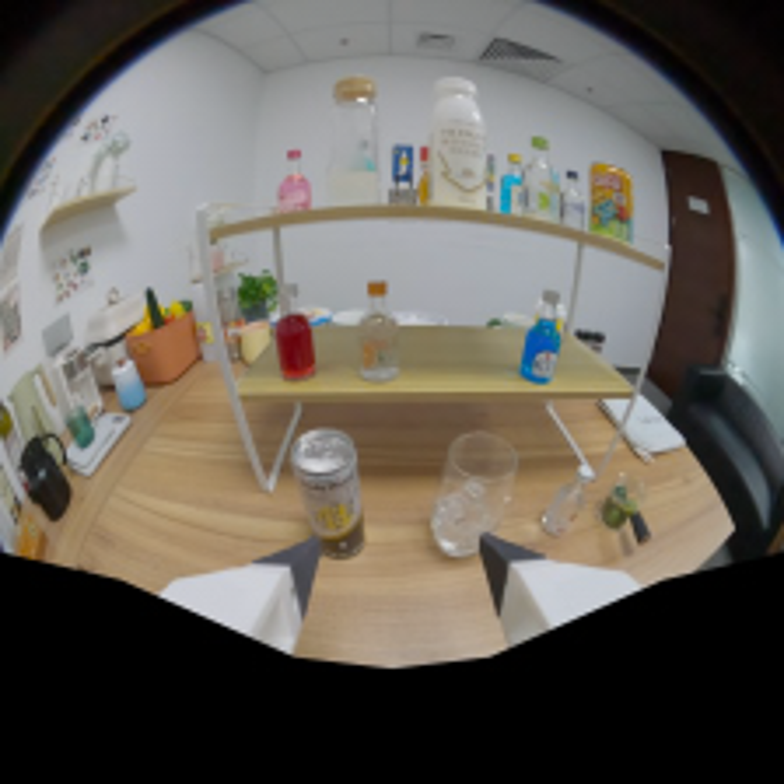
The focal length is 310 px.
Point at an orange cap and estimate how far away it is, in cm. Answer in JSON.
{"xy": [376, 288], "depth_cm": 26.8}
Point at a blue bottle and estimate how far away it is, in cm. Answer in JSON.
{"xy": [540, 341], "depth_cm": 28.4}
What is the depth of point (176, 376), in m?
0.64
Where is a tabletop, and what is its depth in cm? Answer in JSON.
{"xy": [176, 509], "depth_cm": 32.6}
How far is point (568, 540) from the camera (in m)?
0.30
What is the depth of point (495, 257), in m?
1.88
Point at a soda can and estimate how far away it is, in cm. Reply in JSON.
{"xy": [327, 491], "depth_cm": 23.3}
